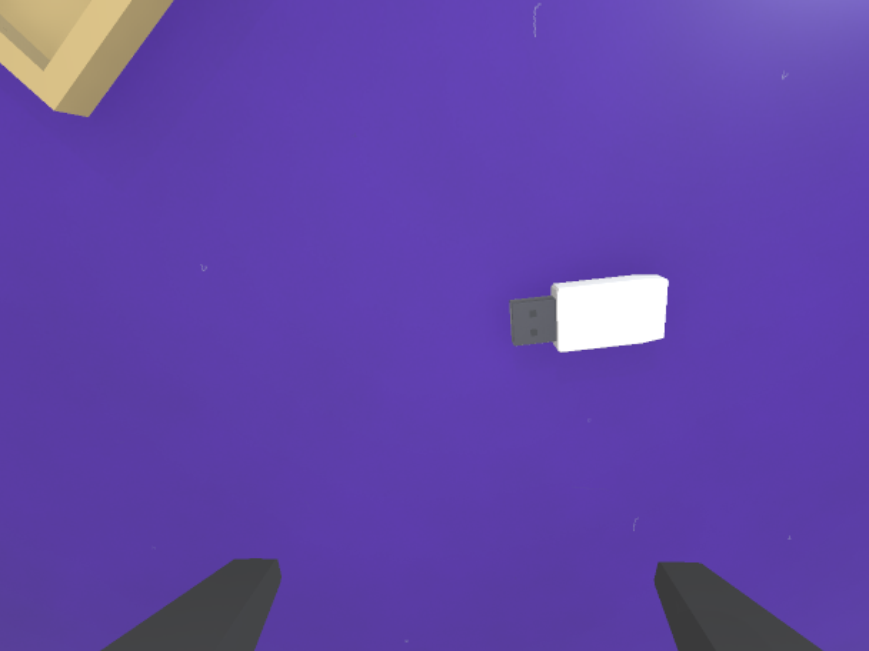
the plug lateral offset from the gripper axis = 33 mm right
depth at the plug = 121 mm
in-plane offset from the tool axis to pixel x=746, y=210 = 73 mm right, 53 mm up
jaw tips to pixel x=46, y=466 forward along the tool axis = 58 mm
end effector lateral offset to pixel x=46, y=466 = 129 mm left
